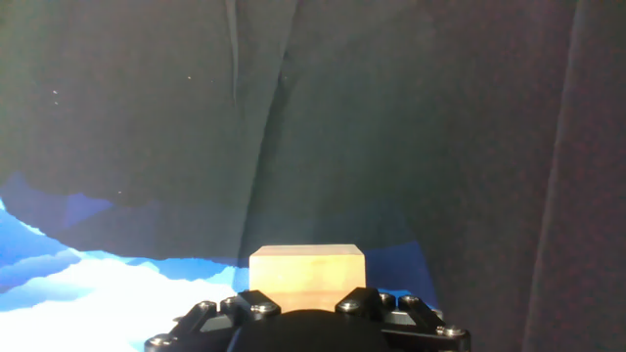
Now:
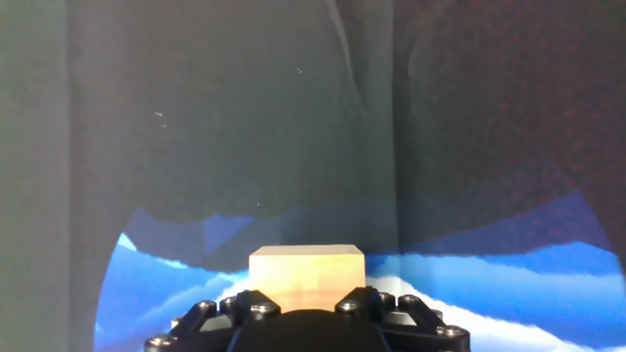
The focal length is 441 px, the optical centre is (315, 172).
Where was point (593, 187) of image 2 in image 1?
[432, 237]
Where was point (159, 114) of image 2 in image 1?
[51, 91]
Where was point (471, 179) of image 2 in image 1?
[323, 208]
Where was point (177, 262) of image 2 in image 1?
[37, 229]
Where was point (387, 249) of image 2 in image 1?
[232, 257]
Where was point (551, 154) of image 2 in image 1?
[400, 200]
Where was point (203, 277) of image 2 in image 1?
[56, 248]
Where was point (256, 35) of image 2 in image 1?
[155, 36]
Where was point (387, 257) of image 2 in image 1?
[230, 264]
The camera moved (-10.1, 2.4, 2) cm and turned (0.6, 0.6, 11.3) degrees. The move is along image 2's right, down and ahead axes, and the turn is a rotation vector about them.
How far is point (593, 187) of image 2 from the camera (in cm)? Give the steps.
Same point in image 1: (432, 237)
Lens distortion: small
Without the rotation = (432, 237) rotated by (-0.6, -0.6, -11.3) degrees = (438, 218)
Disparity in x = 438 - 593 = -155 px
Pixels from centre = 438 - 315 = 123 px
Depth = (focal length · move right - pixels from centre · move ahead) / disparity = (441 · (-10.1) - 123 · 2) / (-155) = (-4454.1 - 246) / (-155) = -4700.1 / (-155) = 30.3 cm
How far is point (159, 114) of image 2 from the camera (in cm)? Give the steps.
Same point in image 1: (51, 91)
Lens distortion: small
Without the rotation = (51, 91) rotated by (-0.6, -0.6, -11.3) degrees = (35, 149)
Disparity in x = 35 - 159 = -124 px
Pixels from centre = 35 - 315 = -280 px
Depth = (focal length · move right - pixels from centre · move ahead) / disparity = (441 · (-10.1) - (-280) · 2) / (-124) = (-4454.1 - (-560)) / (-124) = -3894.1 / (-124) = 31.4 cm
